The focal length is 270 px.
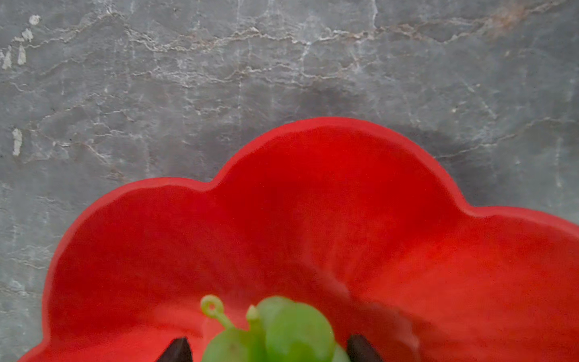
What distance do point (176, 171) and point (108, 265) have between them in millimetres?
60

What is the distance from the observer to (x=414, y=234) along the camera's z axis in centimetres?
11.4

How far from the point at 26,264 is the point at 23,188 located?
0.143 feet

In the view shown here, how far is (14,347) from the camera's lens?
0.143m

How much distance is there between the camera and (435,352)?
0.135 m

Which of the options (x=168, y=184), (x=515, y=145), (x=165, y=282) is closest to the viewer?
(x=168, y=184)

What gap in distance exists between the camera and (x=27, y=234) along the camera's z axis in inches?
5.77

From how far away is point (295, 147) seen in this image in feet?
0.321

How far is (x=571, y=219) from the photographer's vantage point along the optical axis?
0.472 ft

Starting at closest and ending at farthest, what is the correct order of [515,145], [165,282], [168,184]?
[168,184]
[165,282]
[515,145]

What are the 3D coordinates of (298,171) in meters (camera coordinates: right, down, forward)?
(0.003, -0.003, 0.105)

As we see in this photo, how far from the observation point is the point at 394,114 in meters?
0.147

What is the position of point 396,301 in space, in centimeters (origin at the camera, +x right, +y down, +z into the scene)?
(5.1, 5.5, 13.5)

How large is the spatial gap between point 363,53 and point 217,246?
4.62 inches

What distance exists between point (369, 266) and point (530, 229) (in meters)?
0.058

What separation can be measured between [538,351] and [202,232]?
0.466ft

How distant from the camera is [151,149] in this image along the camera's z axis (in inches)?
5.83

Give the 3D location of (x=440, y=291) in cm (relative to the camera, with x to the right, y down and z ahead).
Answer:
(6.6, 4.6, 12.5)

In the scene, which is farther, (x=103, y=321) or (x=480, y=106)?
(x=480, y=106)

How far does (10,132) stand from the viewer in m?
0.150

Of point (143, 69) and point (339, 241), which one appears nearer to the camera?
point (339, 241)

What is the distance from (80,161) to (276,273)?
0.425 feet

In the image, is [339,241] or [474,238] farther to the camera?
[339,241]
